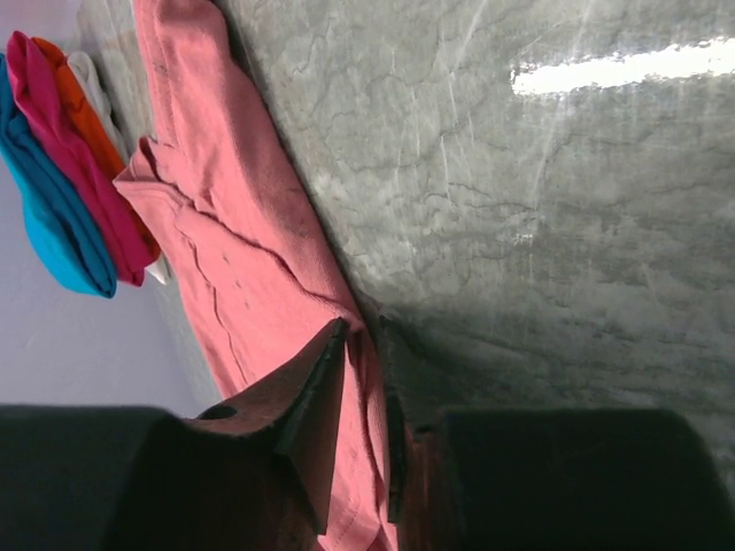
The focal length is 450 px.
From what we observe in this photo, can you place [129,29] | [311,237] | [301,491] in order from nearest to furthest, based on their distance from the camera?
[301,491], [311,237], [129,29]

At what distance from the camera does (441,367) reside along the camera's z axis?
133 mm

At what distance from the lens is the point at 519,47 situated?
7.8 cm

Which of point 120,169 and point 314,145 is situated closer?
point 314,145

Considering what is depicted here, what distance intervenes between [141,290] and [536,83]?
749mm

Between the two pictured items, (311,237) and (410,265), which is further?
(311,237)

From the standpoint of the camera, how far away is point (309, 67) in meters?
0.13

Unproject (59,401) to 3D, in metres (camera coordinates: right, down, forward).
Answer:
(-0.479, 0.193, 0.674)

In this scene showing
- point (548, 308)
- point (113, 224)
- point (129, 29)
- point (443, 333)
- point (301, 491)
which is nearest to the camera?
point (301, 491)

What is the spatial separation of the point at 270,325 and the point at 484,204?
0.16 meters

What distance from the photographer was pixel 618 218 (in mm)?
75

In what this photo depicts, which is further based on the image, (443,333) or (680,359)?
(443,333)

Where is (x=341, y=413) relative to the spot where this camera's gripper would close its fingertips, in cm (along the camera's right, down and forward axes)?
(-0.9, 3.7, 2.9)

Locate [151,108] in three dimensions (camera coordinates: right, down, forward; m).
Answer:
(-0.150, -0.109, 0.297)

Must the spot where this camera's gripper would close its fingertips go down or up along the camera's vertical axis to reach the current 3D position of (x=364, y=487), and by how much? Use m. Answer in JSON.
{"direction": "down", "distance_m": 0.073}

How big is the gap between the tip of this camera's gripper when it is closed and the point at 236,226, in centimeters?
9.6

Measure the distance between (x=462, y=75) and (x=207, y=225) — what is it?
184 millimetres

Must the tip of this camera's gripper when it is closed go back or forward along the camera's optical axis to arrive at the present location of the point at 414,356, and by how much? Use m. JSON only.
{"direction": "back", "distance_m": 0.042}

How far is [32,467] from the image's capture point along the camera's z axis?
0.03 meters

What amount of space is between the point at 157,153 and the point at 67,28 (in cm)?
26.5

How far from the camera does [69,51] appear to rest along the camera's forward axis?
47.6 centimetres

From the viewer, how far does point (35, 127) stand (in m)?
0.35

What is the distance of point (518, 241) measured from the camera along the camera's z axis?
93 millimetres

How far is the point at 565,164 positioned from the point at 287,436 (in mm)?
64

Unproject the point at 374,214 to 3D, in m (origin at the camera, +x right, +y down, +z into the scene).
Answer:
(-0.001, -0.017, 0.132)

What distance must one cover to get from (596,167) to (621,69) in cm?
1.5

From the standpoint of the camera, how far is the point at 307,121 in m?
0.14
